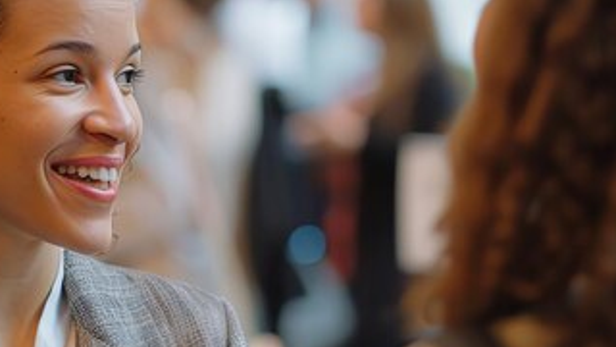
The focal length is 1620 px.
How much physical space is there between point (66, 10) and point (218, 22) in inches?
187

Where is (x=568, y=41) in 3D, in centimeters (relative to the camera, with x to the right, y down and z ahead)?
(21, -11, 131)

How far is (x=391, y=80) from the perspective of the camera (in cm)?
593

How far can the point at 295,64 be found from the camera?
901cm

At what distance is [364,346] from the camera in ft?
20.2

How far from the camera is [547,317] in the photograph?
135 cm

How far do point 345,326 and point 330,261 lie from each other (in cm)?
36

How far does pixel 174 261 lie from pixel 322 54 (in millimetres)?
3519

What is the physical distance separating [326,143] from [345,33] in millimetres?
2523

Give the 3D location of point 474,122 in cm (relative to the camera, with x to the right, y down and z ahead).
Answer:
(14, -4, 138)

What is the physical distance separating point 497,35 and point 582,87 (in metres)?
0.09

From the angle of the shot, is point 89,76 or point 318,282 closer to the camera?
point 89,76

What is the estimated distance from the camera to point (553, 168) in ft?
4.36

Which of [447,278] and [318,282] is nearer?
[447,278]

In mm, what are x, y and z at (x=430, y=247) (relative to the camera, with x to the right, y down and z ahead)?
(384, 233, 5123)

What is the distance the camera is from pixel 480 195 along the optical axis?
1.36 m

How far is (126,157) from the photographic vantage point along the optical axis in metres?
1.92

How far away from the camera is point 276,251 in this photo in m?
6.76

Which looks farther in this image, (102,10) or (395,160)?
(395,160)

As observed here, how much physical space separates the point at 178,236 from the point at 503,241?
4051 millimetres

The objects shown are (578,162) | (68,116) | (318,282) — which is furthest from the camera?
(318,282)

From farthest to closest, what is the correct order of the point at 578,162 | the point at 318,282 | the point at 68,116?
the point at 318,282, the point at 68,116, the point at 578,162

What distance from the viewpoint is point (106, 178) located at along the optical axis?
189 cm
